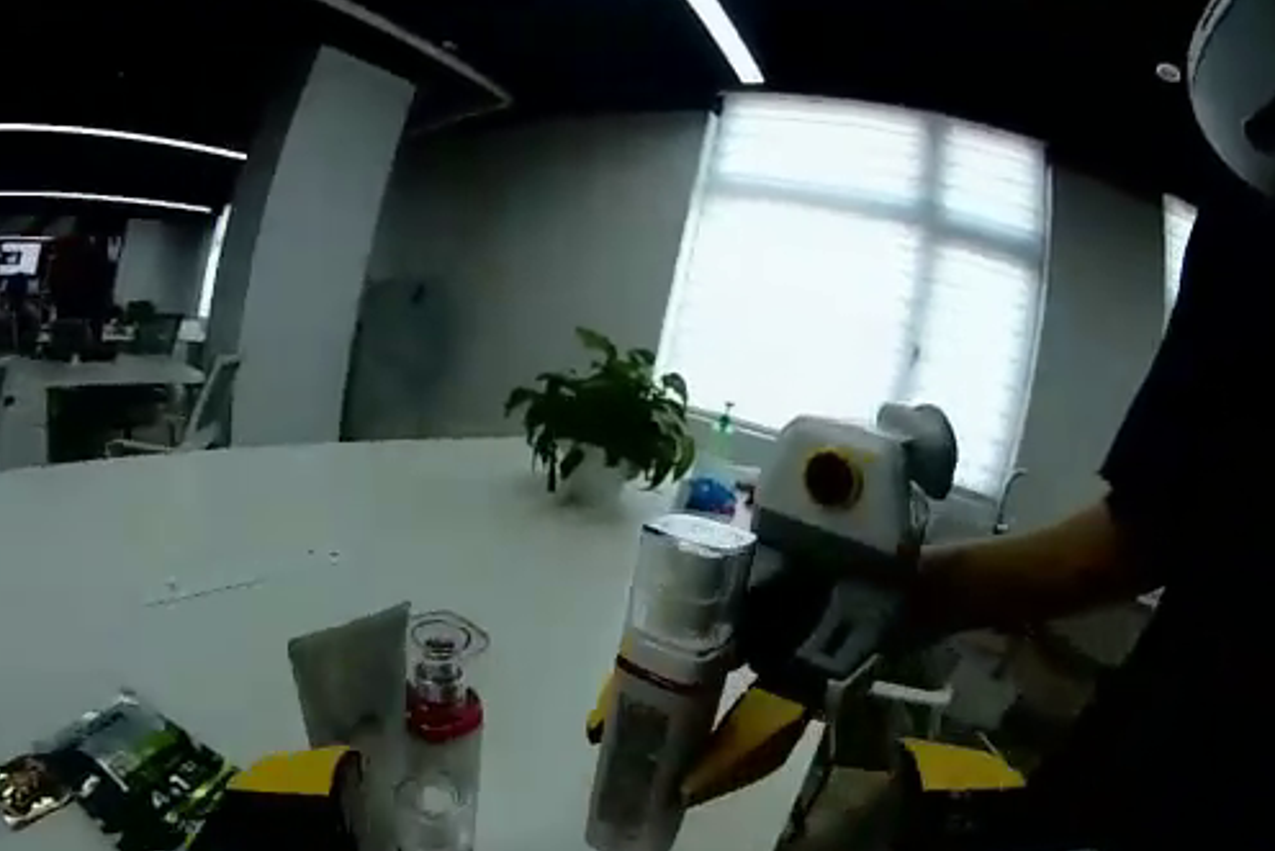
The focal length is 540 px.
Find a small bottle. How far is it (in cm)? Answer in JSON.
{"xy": [695, 561], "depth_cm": 14.1}
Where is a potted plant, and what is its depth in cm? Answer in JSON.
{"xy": [607, 425], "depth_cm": 106.1}
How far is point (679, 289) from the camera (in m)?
2.578
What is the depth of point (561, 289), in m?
2.821
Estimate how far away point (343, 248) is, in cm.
248.0
